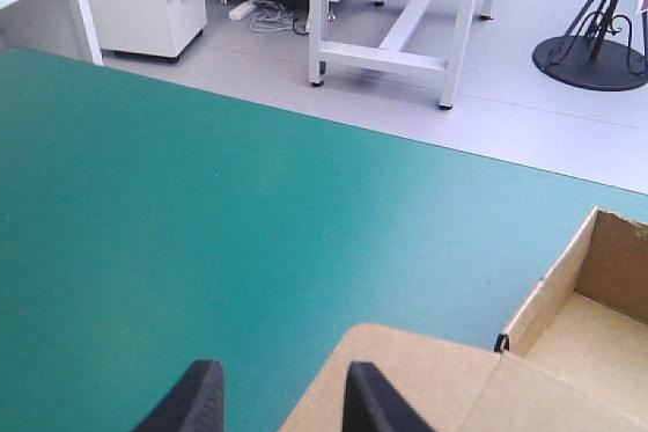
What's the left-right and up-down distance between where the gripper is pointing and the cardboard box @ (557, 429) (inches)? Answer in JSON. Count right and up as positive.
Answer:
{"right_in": 8.4, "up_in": -8.3}
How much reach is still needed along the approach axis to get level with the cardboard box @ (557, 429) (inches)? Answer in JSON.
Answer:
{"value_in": 10.3}
